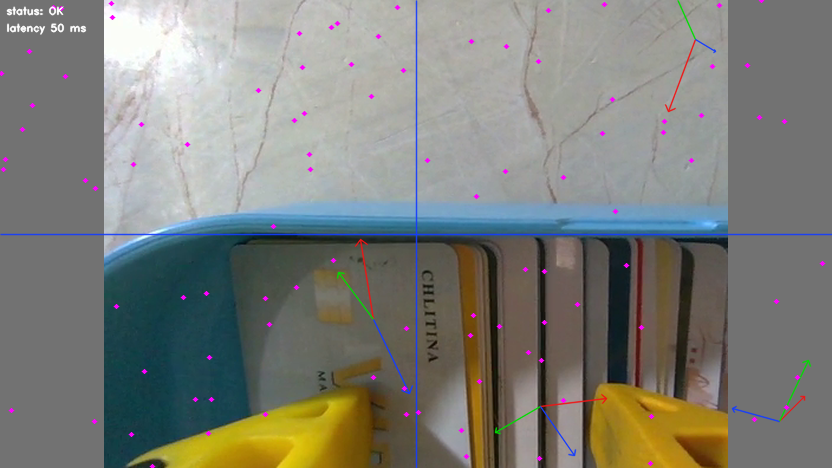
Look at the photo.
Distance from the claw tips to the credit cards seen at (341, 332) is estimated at 3 cm.
